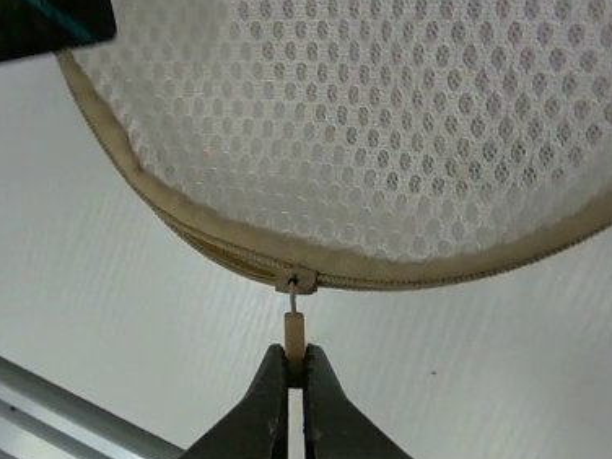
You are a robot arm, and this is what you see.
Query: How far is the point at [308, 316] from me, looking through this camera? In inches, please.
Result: 11.5 inches or so.
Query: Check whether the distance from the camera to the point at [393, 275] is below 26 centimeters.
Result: Yes
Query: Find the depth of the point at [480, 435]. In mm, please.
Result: Depth: 272 millimeters.
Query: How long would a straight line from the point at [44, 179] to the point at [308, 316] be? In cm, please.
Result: 15.6 centimeters or so.
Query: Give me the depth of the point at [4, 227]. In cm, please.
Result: It's roughly 34.1 centimeters from the lens.
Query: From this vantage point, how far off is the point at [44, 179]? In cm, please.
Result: About 33.0 centimeters from the camera.
